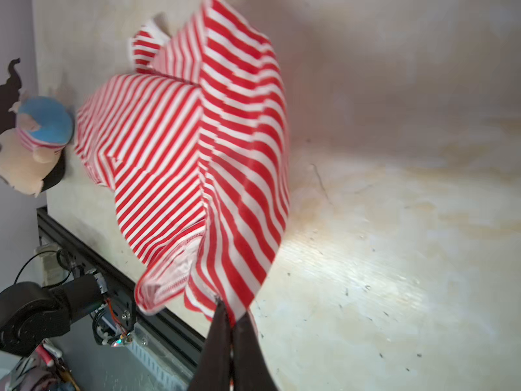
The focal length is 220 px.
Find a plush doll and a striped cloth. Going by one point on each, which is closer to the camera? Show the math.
Plush doll: at (32, 143), depth: about 36.0 cm
Striped cloth: at (182, 133), depth: about 22.1 cm
Comparison: 22.1 < 36.0
Closer to the camera: striped cloth
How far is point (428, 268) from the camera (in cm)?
15.9
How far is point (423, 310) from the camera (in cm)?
16.3
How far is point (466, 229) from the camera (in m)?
0.145
